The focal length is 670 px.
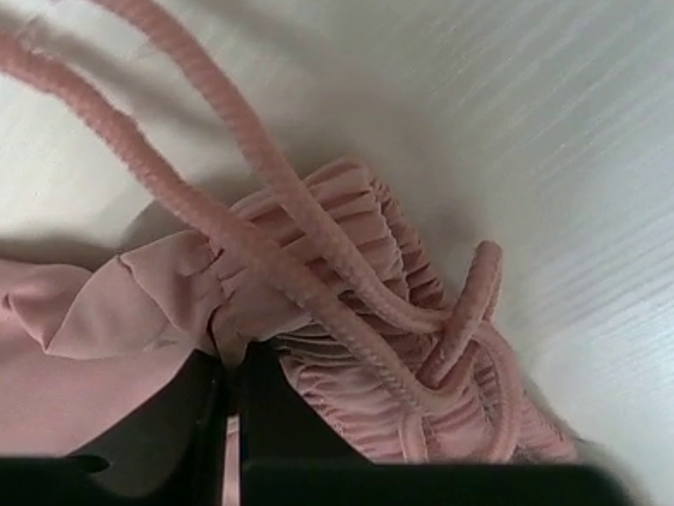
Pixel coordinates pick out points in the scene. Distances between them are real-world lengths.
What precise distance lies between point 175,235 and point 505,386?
0.084 m

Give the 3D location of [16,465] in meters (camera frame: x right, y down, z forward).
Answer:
(-0.016, 0.011, 0.032)

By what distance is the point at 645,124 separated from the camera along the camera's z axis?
0.399 feet

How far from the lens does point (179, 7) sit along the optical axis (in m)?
0.099

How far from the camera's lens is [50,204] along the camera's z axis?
122mm

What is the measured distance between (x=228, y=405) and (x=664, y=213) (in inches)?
3.71

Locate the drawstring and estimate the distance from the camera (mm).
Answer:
(72, 91), 104 mm

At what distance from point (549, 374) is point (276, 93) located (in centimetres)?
10.6

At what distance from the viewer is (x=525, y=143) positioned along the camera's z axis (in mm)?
123

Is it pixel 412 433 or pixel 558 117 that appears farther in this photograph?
pixel 412 433

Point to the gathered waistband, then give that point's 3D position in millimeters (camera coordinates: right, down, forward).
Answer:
(379,234), at (7, -3, 123)

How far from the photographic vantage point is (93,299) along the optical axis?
0.128 m

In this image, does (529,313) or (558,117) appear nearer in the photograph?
(558,117)

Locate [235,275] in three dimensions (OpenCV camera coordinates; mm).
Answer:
(-19, 4, 124)

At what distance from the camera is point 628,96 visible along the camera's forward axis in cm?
11.7

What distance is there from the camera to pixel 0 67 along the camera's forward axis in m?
0.103

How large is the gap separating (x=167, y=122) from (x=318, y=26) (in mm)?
30

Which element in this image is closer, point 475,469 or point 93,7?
point 475,469

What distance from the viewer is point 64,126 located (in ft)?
0.362
